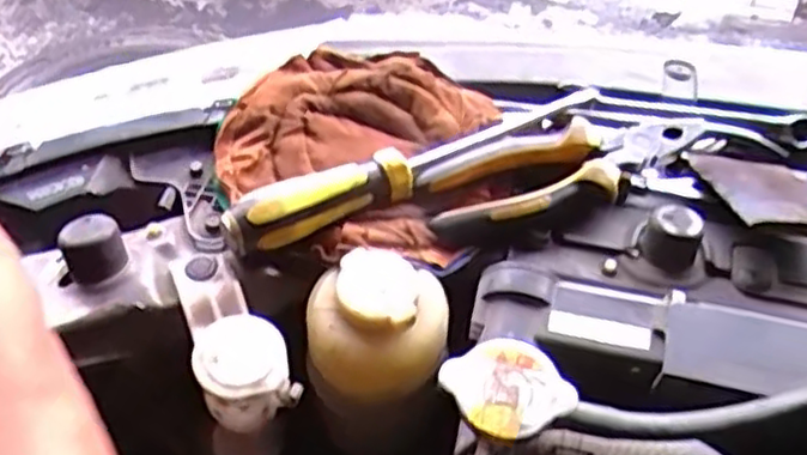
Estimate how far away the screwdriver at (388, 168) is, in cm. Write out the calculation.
Edge pixels: (223, 232), (589, 123)
True size parallel to the image plane ≈ 21.7 cm
Size in pixels = √((589 − 223)² + (232 − 123)²) = 382 px
Focal length ≈ 820 px
Depth = focal length × true size / size in pixels = 820 × 21.7 / 382 = 46.6 cm
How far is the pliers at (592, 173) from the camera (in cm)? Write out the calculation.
Edge pixels: (429, 191), (705, 130)
True size parallel to the image plane ≈ 16.3 cm
Size in pixels = √((705 − 429)² + (191 − 130)²) = 283 px
Depth = focal length × true size / size in pixels = 820 × 16.3 / 283 = 47.2 cm
